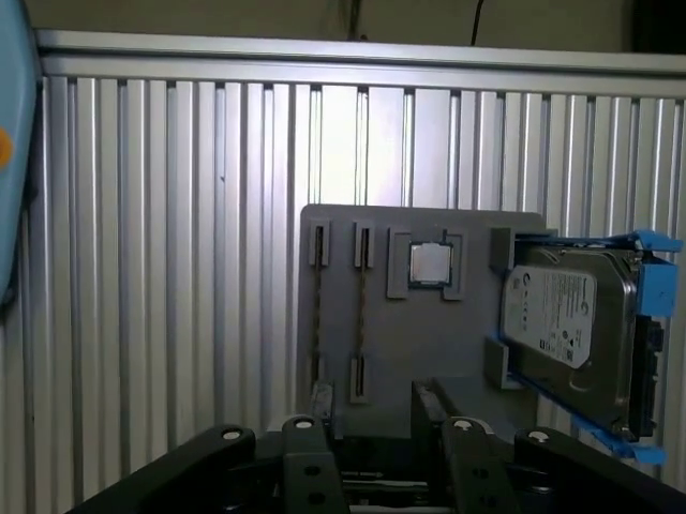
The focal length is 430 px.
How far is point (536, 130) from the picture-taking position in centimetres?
36.1

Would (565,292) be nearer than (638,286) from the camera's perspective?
No

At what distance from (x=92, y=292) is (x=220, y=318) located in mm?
109

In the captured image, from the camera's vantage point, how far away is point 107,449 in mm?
360

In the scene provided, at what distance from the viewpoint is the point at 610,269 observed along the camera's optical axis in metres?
0.227

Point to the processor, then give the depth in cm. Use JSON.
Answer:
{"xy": [429, 262], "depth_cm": 34.4}

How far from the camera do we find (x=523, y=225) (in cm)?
35.9

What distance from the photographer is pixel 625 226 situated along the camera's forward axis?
0.370 metres

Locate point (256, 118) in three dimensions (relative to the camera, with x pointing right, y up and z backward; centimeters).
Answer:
(-7.2, 12.0, -35.1)

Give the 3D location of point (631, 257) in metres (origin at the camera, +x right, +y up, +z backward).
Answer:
(0.149, 0.002, -0.217)

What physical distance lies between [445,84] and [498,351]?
0.226m

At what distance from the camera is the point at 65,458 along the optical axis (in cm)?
35.9

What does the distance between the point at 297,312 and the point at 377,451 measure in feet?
0.417

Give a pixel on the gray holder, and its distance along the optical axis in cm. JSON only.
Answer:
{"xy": [429, 343], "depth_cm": 35.9}

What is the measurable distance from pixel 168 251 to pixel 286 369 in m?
0.142

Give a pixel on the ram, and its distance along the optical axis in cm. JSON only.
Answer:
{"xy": [318, 315], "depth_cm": 35.2}

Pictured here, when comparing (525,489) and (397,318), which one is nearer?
(525,489)

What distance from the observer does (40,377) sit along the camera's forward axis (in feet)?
1.165

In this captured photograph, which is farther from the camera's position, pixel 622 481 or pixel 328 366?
pixel 328 366

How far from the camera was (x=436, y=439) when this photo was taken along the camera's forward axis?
0.115 meters
